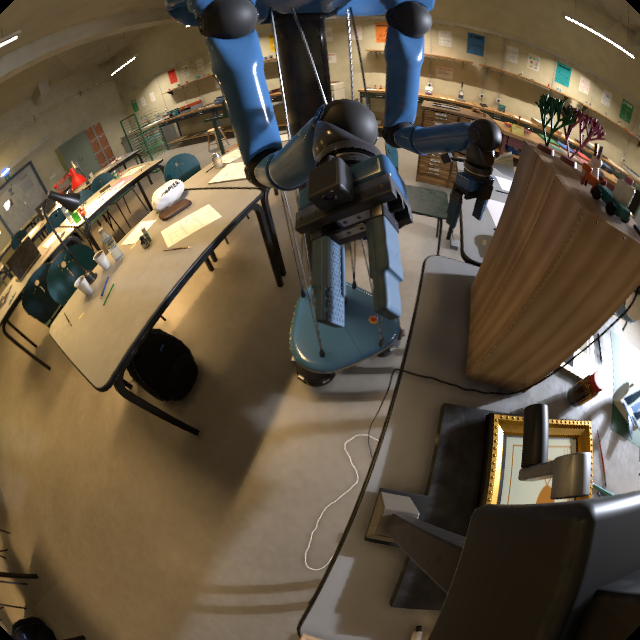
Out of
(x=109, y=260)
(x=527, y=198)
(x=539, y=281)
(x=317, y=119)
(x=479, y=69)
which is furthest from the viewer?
(x=479, y=69)

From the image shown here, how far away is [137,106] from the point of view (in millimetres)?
4849

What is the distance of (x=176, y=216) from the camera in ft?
4.073

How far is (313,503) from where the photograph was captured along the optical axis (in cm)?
105.2

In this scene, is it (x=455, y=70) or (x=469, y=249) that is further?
(x=455, y=70)

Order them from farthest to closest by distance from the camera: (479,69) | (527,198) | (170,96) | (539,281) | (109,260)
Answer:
(170,96) → (479,69) → (109,260) → (527,198) → (539,281)

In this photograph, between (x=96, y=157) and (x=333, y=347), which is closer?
(x=333, y=347)

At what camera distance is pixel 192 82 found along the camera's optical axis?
4.102m

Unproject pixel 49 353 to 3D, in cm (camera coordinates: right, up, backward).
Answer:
(-279.5, -34.6, -172.5)

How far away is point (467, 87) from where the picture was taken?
2.824 meters

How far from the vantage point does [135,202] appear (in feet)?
11.110

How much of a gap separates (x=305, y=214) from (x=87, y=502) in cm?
213.7

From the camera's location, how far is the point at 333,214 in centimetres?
20.6

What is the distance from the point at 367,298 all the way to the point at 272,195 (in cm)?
198.2

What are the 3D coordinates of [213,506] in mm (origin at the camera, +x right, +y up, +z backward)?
(-541, -947, -1049)

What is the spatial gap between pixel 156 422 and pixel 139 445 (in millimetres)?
198

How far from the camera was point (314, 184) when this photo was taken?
0.194 m

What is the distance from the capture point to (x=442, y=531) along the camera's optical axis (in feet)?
0.608

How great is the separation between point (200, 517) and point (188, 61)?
8014mm

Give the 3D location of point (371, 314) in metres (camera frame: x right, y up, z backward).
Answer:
(0.258, 0.028, -1.321)

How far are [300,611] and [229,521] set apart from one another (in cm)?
59.2

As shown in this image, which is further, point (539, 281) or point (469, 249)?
point (469, 249)

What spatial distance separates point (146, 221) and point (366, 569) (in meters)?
1.812
